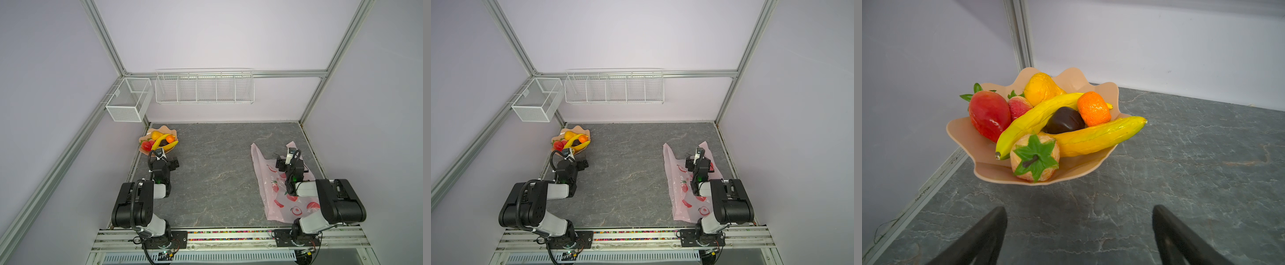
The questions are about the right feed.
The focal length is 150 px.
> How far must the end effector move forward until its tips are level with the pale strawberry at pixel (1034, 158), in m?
about 0.045 m
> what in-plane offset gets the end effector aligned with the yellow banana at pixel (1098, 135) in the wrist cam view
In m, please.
0.027 m right, then 0.005 m up
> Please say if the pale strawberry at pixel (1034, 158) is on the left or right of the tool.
left
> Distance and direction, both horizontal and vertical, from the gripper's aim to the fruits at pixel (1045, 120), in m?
0.045 m left, then 0.001 m up
